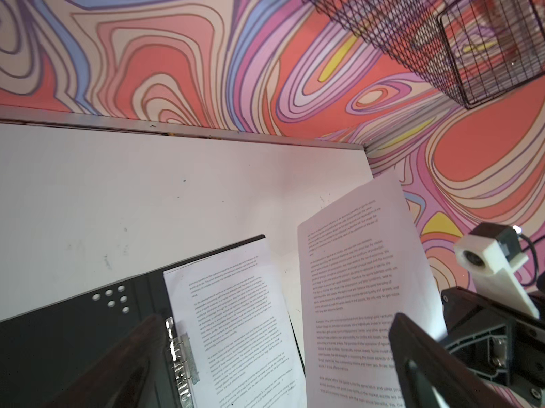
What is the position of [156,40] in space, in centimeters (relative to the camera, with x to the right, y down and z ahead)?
(-16.4, -21.5, 31.8)

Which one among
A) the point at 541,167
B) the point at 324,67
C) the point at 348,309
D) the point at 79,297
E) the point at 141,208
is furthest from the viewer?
the point at 541,167

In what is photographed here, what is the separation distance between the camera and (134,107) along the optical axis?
41.0 centimetres

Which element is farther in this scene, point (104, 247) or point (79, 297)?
point (104, 247)

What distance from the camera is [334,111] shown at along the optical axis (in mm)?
618

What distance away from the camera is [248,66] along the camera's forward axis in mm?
403

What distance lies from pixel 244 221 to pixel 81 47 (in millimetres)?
354

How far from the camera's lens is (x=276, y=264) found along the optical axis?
501mm

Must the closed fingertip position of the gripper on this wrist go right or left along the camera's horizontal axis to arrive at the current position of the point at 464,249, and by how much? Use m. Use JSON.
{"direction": "right", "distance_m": 0.202}

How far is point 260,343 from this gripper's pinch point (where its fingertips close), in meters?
0.389

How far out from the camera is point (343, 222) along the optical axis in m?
0.293

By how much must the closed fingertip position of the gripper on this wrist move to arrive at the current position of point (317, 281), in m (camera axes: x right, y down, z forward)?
(0.061, 0.045, 0.206)

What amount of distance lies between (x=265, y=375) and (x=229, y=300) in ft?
0.476

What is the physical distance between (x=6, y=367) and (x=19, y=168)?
0.761ft

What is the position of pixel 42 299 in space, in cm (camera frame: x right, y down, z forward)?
(-29.6, 11.4, 29.4)

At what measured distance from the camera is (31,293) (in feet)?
0.953

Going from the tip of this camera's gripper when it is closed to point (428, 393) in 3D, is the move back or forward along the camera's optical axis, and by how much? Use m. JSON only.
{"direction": "back", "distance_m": 0.017}

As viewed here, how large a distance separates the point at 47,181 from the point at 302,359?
52.6 cm

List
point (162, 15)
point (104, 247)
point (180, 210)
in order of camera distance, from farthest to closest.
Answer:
point (180, 210)
point (104, 247)
point (162, 15)

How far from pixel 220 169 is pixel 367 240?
336 millimetres

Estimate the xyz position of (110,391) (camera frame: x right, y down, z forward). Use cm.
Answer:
(-4.7, 5.1, 6.6)

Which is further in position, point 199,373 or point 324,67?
point 324,67

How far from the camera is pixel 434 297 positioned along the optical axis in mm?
219

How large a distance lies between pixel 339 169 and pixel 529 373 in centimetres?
57.1

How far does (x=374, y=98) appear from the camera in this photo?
60.9 centimetres

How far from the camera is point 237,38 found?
35.1 centimetres

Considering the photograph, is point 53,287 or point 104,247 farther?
point 104,247
